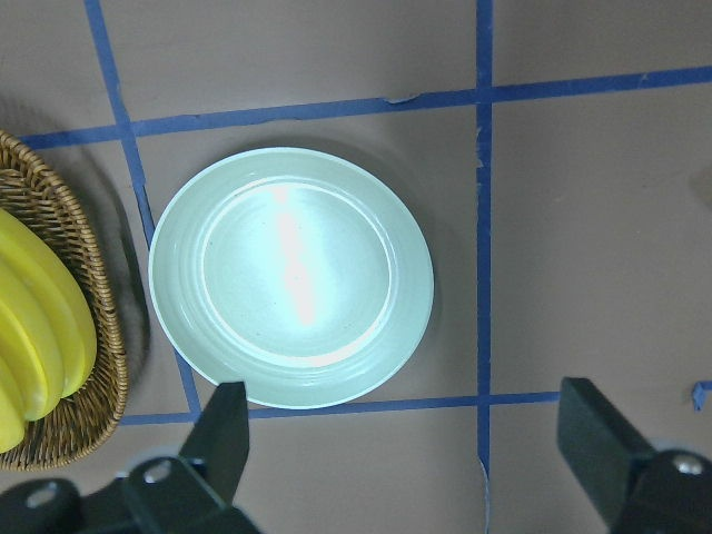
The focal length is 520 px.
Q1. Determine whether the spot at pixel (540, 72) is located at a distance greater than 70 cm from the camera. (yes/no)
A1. No

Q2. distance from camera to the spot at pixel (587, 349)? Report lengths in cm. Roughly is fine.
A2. Roughly 40 cm from the viewpoint.

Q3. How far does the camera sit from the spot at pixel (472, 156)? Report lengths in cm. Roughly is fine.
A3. The spot at pixel (472, 156) sits about 35 cm away.

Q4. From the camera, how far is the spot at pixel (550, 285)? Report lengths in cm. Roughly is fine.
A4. It's 38 cm away.

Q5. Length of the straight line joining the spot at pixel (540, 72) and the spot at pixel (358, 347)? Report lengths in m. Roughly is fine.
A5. That's roughly 0.23 m.

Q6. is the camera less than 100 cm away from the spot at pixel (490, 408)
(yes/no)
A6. Yes

